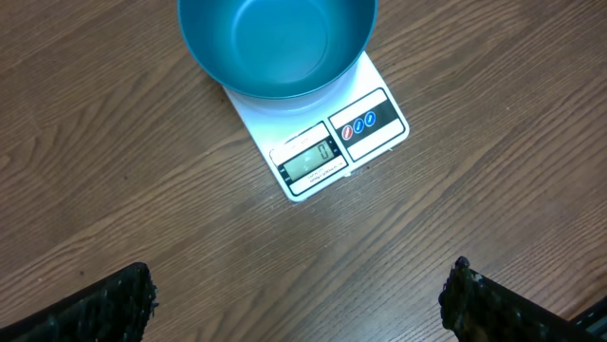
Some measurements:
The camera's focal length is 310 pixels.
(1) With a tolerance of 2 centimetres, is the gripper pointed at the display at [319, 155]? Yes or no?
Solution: no
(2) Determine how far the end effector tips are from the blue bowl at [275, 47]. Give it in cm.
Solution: 28.0 centimetres
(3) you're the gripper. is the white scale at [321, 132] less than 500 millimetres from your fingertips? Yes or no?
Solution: yes
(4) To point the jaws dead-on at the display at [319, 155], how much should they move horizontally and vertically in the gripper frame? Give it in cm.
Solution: right by 1.6 centimetres, then down by 5.7 centimetres
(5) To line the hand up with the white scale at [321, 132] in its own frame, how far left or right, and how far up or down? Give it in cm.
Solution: right by 1.8 centimetres, then down by 3.5 centimetres
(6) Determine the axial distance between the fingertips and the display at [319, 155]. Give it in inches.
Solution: 9.2 inches
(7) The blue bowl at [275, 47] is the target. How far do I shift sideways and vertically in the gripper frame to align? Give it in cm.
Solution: left by 3.0 centimetres, then up by 4.8 centimetres
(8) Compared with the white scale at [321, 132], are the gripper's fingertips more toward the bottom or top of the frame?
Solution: bottom
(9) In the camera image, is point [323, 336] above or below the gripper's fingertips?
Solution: below
